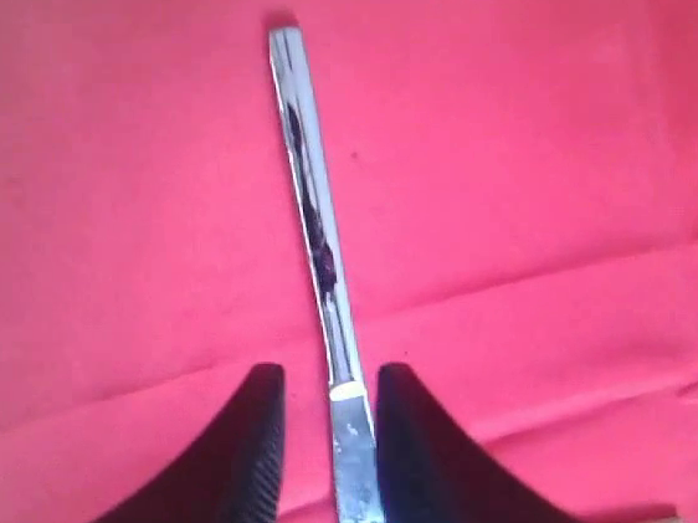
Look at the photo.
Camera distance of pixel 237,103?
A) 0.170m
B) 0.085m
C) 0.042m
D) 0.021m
A
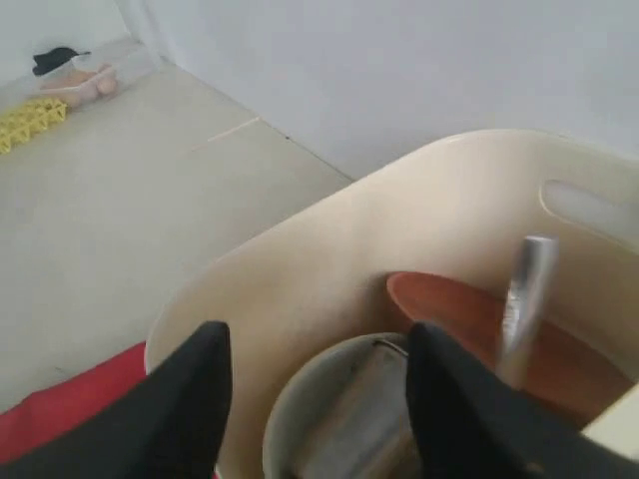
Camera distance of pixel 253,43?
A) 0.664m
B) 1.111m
A
